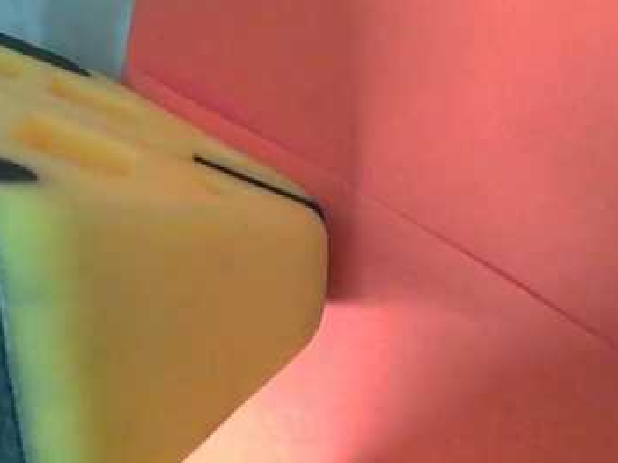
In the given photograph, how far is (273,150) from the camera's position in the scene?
0.09m

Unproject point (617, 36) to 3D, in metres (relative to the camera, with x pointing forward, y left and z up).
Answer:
(0.061, -0.027, 0.017)

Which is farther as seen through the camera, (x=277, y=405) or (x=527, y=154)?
(x=277, y=405)

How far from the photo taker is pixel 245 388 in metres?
0.07

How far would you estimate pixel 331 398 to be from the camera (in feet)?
0.29

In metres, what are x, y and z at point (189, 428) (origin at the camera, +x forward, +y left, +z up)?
(0.066, 0.012, -0.019)

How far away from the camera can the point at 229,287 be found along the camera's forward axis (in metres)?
0.07

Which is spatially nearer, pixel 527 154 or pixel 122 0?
pixel 527 154

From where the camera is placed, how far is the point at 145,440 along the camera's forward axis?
2.42 inches

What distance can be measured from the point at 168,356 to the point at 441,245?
3.2cm

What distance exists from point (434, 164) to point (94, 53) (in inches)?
2.11

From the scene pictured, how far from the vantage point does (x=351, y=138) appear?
7.9cm

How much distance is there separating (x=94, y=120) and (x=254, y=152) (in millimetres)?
21

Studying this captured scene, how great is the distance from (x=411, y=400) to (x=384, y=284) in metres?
0.01

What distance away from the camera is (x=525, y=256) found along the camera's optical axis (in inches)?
2.74

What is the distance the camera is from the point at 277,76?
83 millimetres

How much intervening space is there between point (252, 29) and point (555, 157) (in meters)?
0.04

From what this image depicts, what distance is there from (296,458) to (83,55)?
2.52 inches

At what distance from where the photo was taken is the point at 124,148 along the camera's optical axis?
0.07 metres

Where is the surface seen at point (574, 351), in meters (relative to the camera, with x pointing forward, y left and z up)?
(0.068, -0.027, -0.012)

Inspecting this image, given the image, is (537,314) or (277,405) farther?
(277,405)
